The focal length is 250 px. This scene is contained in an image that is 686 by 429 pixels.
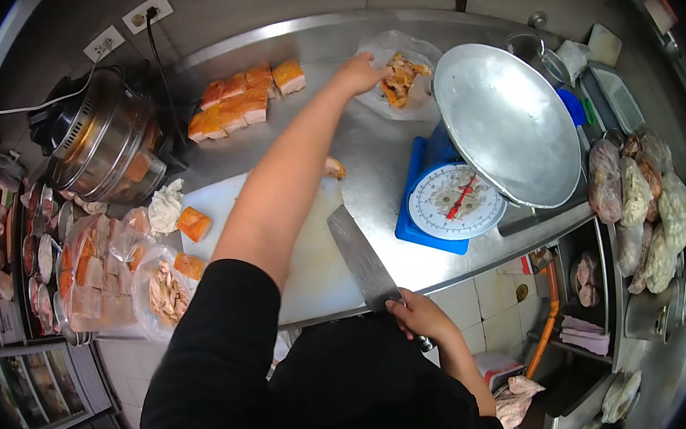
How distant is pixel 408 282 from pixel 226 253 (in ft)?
1.365

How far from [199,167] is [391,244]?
1.794 feet

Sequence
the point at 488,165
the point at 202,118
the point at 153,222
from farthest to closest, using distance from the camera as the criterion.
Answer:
1. the point at 202,118
2. the point at 153,222
3. the point at 488,165

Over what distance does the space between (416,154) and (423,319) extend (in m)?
0.382

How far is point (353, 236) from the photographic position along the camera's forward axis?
1.589ft

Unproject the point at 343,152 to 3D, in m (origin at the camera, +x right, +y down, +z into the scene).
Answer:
(0.002, -0.151, 0.610)

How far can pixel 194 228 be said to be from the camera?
479 millimetres

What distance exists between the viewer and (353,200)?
57.2cm

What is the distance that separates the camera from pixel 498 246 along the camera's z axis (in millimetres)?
553

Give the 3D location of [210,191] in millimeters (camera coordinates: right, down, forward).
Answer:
(-333, -58, 573)

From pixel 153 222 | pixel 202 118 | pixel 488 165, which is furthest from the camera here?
pixel 202 118

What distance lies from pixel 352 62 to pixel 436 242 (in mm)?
413

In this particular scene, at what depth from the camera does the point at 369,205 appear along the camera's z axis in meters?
0.569

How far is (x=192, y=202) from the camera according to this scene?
55.1 centimetres

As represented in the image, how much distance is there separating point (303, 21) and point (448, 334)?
0.778m

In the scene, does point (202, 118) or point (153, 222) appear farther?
point (202, 118)

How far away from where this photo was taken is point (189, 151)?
599mm

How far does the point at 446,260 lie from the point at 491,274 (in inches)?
47.18

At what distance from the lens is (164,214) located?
1.636 ft

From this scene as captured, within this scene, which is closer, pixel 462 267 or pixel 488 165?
pixel 488 165

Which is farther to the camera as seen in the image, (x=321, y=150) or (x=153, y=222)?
(x=153, y=222)

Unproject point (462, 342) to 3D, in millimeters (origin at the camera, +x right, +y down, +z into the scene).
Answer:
(197, 211, 345)

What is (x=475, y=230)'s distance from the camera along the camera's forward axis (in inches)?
19.54
